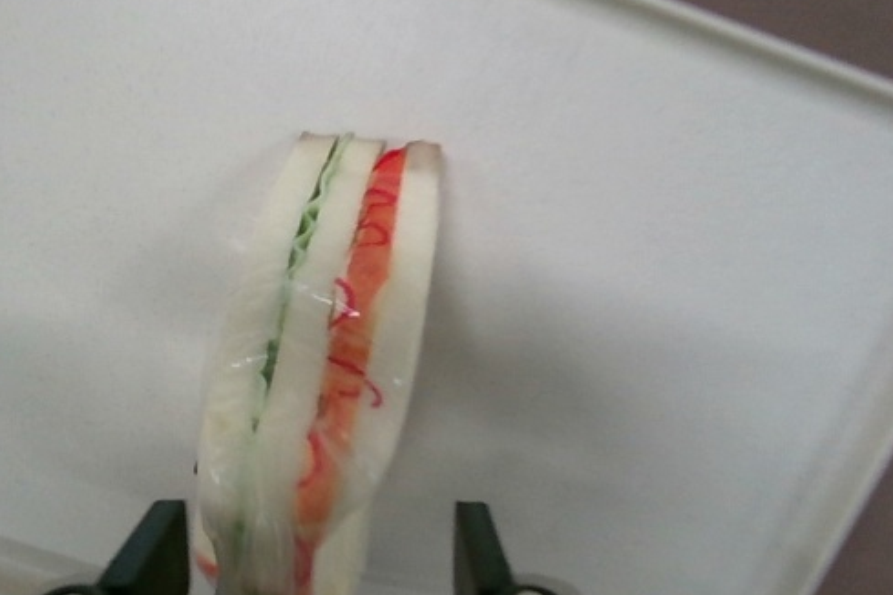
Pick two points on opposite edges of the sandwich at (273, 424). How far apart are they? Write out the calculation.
Real size ≈ 4.7 cm
Edges: (201, 409), (394, 450)
Size in pixels = √((394 - 201)² + (450 - 409)²) = 197 px
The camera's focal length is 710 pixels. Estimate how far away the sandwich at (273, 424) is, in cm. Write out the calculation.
Distance = focal length × real size / size in pixels = 710 × 4.7 / 197 = 16.9 cm
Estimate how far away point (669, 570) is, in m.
0.257
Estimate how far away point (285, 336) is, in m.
0.171
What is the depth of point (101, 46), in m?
0.219
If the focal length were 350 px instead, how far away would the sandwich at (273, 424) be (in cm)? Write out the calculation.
Distance = focal length × real size / size in pixels = 350 × 4.7 / 197 = 8.4 cm
